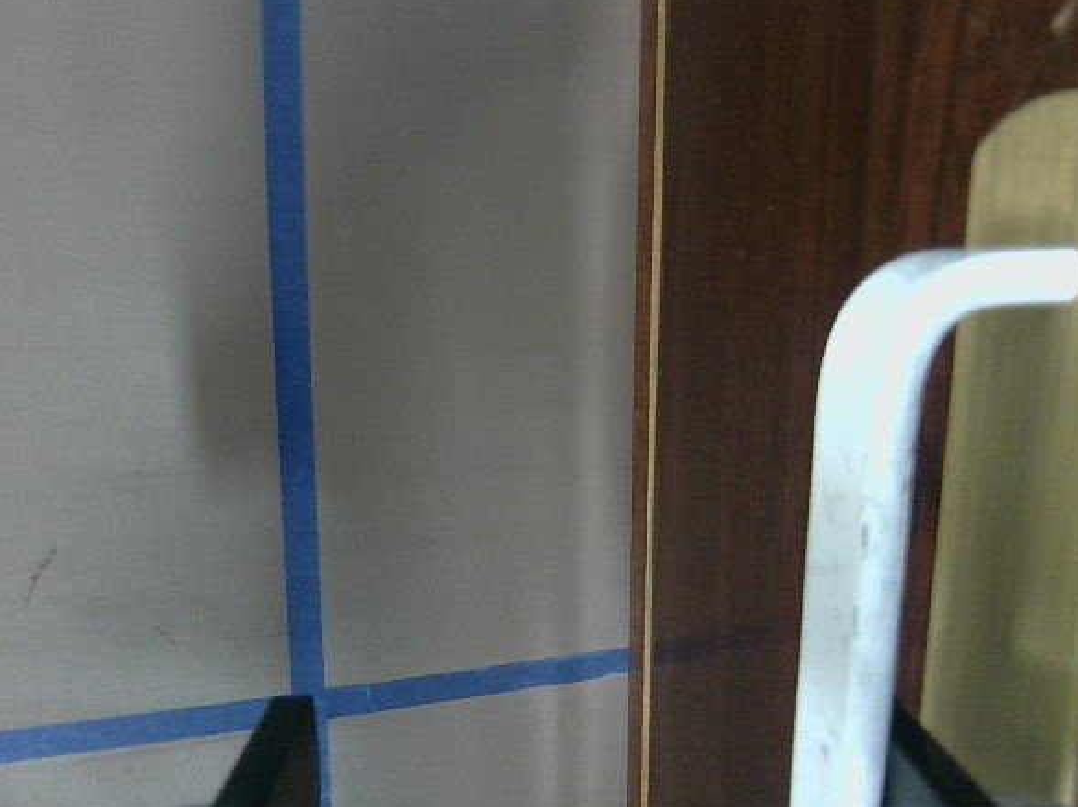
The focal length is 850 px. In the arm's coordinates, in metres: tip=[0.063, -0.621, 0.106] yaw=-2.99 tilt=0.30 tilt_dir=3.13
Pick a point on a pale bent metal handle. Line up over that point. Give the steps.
Pale bent metal handle: at (894, 319)
Where the gripper would land: (439, 534)
Error right in the image ~ 0.035 m
Error up in the image ~ 0.074 m
Image right, in the arm's axes = (cos(yaw), sin(yaw)) = (cos(-2.99), sin(-2.99)) = (-0.989, -0.151)
Image up, in the arm's axes = (-sin(yaw), cos(yaw)) = (0.151, -0.989)
Move = error right * image right + error up * image up = 0.035 * (-0.989, -0.151) + 0.074 * (0.151, -0.989) = (-0.023, -0.078) m
Target = tip + move = (0.063, -0.621) + (-0.023, -0.078) = (0.040, -0.699) m
Length of the move = sqrt((-0.023)**2 + (-0.078)**2) = 0.081 m
Lined up before the move (within 0.02 m)? 0.081 >= 0.02, so no
